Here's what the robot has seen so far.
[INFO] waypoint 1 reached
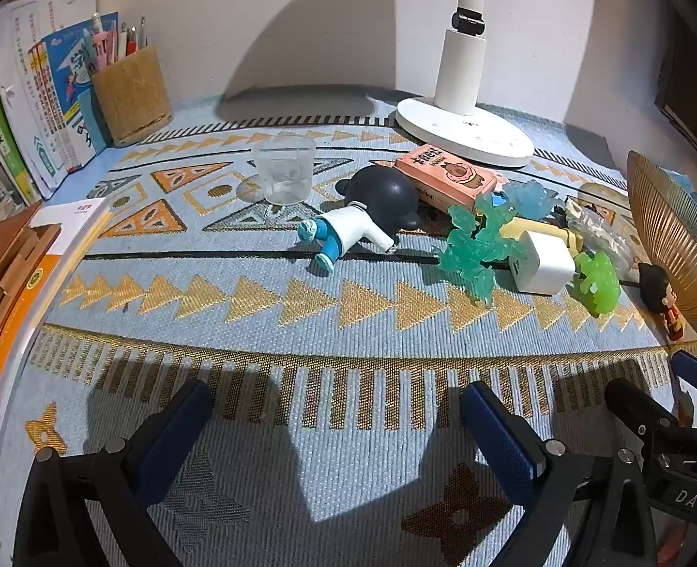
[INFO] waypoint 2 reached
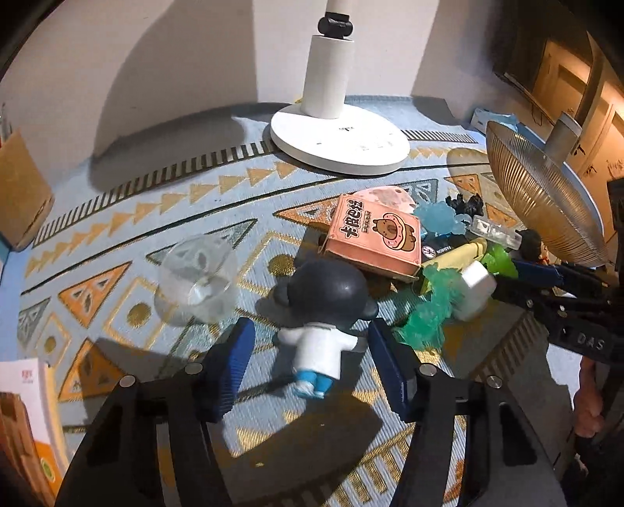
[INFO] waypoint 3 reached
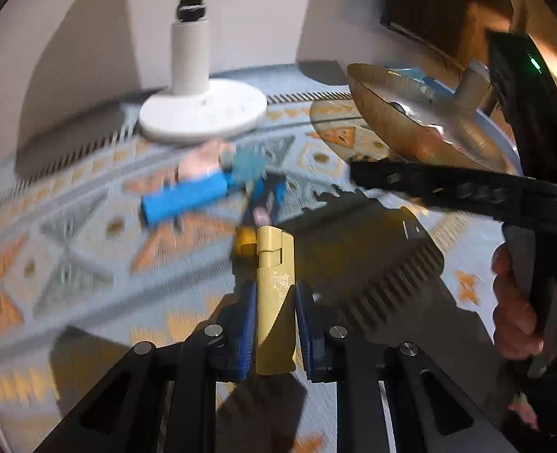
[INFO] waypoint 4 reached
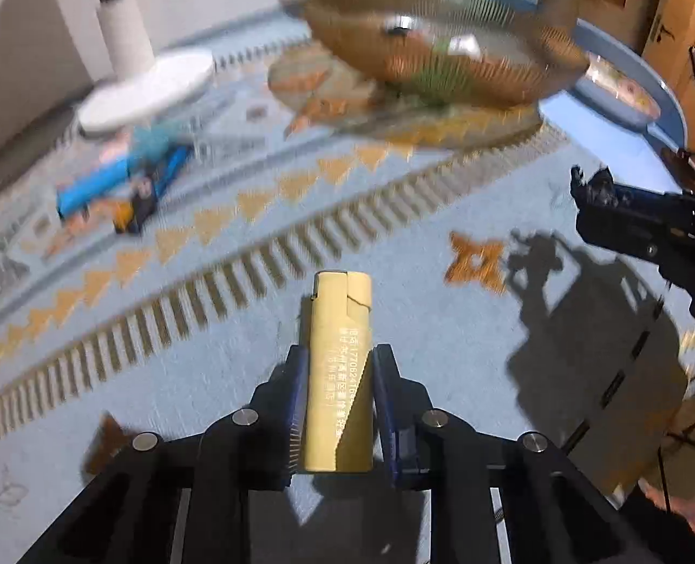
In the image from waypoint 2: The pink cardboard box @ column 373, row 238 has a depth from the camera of 129 mm.
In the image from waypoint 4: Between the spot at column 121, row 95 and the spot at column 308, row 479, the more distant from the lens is the spot at column 121, row 95.
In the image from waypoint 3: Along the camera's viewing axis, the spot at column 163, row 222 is 158 mm out.
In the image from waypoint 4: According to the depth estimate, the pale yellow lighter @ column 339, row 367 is 112 mm from the camera.
